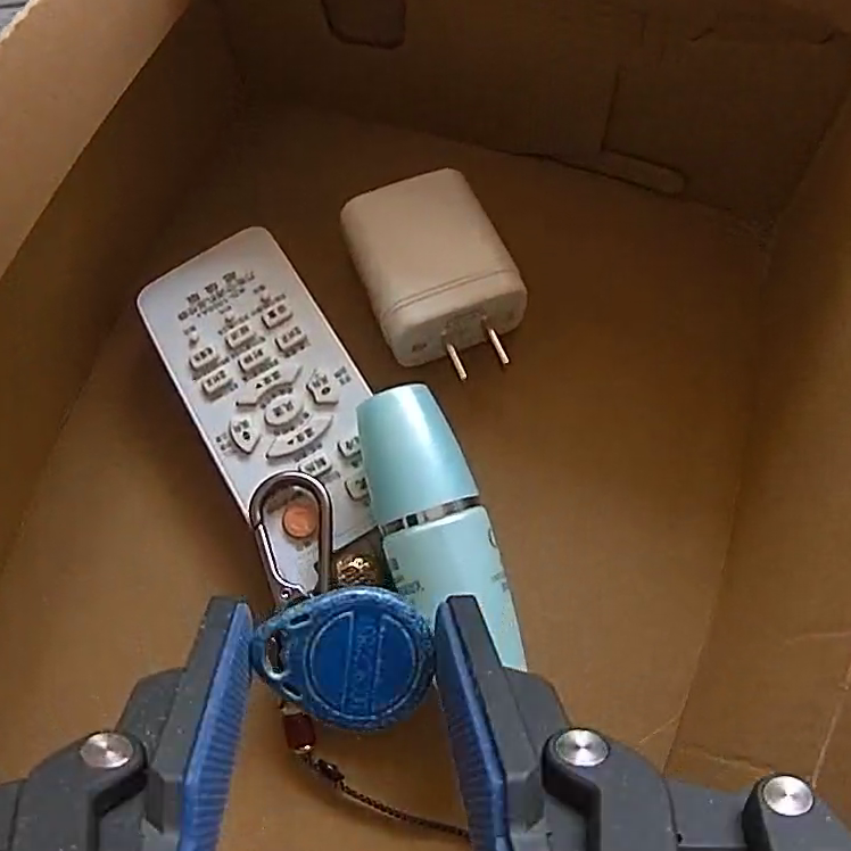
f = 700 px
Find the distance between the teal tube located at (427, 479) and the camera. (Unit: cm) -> ~15.9 centimeters
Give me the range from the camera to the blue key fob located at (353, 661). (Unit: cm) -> ~11.2 centimeters
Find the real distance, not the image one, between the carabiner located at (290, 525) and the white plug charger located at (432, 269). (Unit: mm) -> ~80 millimeters
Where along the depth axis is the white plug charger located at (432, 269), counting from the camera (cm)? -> ~19.1 centimeters
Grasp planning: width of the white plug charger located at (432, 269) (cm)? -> ~4.3 centimeters
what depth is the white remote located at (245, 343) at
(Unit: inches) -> ~7.7 inches
